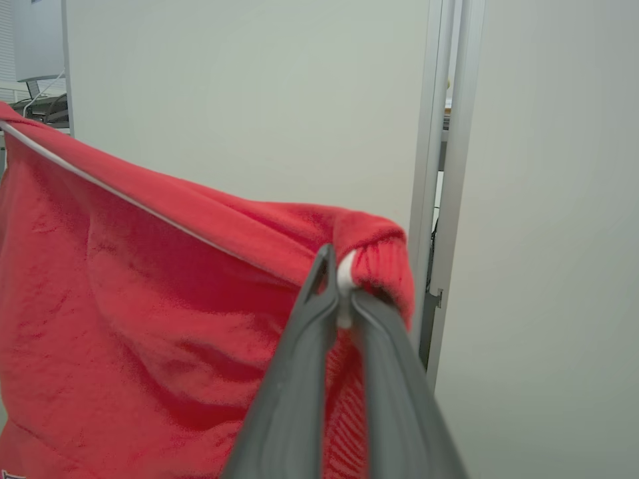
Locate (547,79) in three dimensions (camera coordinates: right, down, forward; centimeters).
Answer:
(29.1, -20.5, 38.4)

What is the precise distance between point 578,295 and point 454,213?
0.721ft

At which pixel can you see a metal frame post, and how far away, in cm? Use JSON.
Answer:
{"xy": [450, 167], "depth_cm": 46.8}

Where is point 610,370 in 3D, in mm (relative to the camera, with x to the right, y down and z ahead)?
(438, 199, 445)

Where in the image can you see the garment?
[138, 292]

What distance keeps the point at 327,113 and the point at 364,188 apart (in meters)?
0.145

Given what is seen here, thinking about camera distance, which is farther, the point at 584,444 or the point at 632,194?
the point at 584,444

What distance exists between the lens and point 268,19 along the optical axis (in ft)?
1.861

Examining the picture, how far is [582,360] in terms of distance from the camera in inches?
18.11

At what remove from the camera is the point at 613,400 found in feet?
1.468

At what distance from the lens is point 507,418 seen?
528 millimetres

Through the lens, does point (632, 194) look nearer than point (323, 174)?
Yes

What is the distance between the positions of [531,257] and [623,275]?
0.398ft

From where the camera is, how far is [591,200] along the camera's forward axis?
0.403 m

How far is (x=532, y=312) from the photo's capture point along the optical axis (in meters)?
0.483

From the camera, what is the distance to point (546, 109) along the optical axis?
39.3 centimetres

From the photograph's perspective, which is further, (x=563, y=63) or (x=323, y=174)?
(x=323, y=174)

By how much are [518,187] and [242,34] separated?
0.539 metres

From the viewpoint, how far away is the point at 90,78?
31.01 inches
